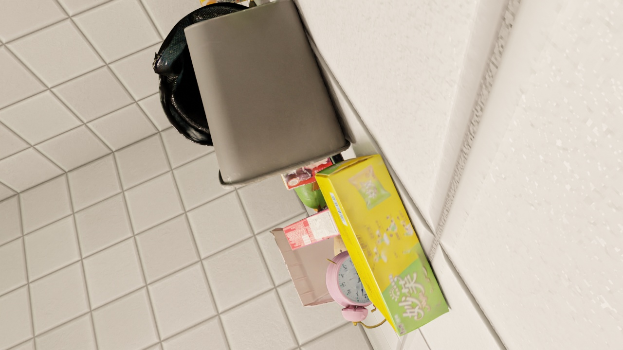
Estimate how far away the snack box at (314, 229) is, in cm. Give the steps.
Endpoints: (287, 240), (334, 221)
True span: about 10.4 cm
Apparent span = sqrt((334 - 287)^2 + (240 - 221)^2) = 51 px
Focal length: about 450 px
Depth = focal length * true span / apparent span = 450 * 10.4 / 51 = 91.8 cm
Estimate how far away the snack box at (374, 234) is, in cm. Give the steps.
Endpoints: (345, 160), (419, 327)
True span: about 23.9 cm
Apparent span = sqrt((419 - 345)^2 + (327 - 160)^2) = 183 px
Depth = focal length * true span / apparent span = 450 * 23.9 / 183 = 58.8 cm
